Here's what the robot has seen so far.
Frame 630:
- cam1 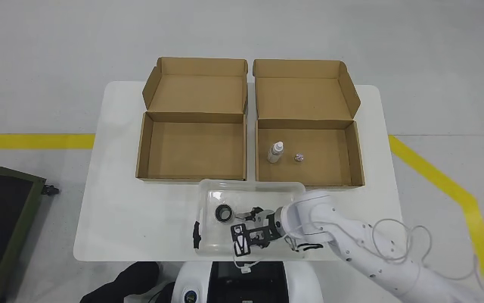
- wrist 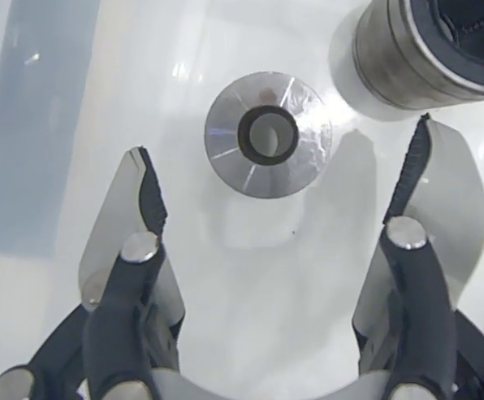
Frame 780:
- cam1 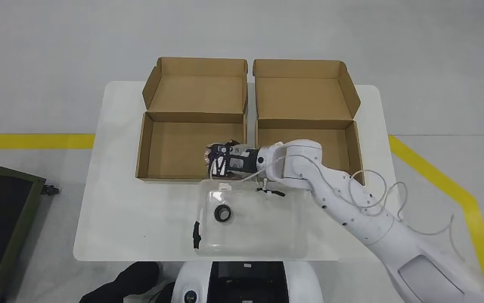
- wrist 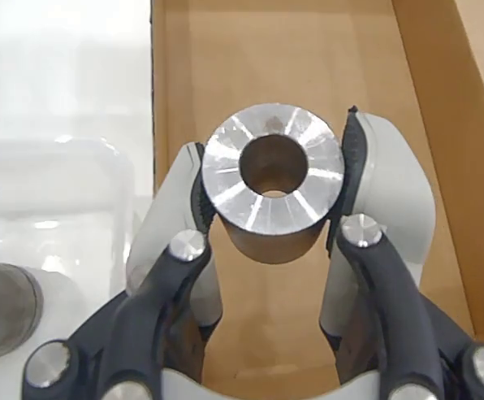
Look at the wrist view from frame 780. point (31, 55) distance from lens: 28 cm
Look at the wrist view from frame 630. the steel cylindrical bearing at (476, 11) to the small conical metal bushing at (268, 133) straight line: 8 cm
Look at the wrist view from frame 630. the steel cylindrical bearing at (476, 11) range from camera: 11 cm
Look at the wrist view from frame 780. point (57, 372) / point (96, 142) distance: 22 cm
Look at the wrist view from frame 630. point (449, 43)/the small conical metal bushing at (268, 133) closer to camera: point (449, 43)
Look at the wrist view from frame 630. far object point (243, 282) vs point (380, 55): point (243, 282)
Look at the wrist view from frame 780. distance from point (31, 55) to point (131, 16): 8 cm
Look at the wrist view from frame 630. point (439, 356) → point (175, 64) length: 14 cm
